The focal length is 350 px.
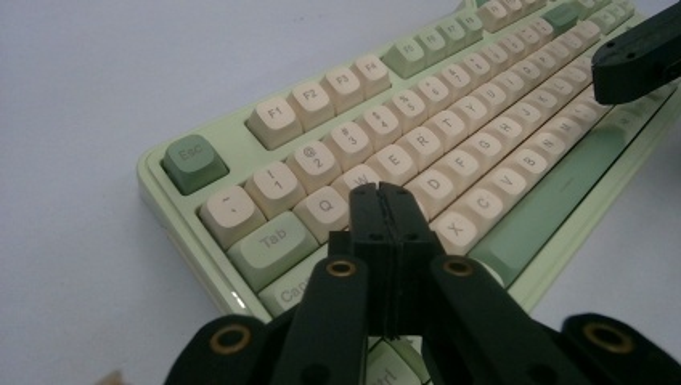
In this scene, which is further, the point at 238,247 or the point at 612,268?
the point at 612,268

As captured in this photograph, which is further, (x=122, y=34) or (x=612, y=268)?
(x=122, y=34)

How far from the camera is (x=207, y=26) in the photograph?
241 millimetres

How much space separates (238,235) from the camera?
0.122 m

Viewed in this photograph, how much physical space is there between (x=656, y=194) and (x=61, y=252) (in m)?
0.298

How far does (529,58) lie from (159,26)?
23.9 cm

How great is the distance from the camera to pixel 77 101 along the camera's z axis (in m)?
0.189

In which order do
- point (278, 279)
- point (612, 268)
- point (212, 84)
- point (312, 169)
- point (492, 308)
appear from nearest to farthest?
point (492, 308) < point (278, 279) < point (312, 169) < point (612, 268) < point (212, 84)

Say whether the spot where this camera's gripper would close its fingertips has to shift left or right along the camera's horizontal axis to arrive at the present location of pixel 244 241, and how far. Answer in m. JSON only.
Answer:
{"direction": "left", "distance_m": 0.042}

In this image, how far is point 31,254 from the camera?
139 millimetres

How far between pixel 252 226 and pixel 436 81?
117mm

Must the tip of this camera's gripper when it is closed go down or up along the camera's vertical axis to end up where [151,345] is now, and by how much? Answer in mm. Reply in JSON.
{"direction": "down", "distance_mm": 48}

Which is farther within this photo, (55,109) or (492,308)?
(55,109)

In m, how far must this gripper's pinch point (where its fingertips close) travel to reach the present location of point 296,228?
0.028

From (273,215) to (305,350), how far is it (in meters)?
0.082

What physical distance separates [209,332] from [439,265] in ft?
0.146

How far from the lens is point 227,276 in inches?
4.58

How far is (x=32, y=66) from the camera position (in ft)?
0.655

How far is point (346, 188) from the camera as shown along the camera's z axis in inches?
5.38

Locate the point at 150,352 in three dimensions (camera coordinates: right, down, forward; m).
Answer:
(-0.069, 0.057, 0.124)

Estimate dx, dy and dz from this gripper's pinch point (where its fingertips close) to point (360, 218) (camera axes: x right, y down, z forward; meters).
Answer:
(-0.005, -0.001, -0.030)

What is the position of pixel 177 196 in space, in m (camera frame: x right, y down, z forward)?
(-0.061, 0.001, 0.129)

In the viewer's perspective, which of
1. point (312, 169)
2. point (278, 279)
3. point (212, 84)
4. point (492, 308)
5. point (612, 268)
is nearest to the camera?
point (492, 308)

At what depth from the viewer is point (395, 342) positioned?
0.098 m

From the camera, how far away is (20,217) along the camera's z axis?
148 mm

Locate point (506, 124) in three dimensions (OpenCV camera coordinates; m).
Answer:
(0.082, -0.034, 0.171)
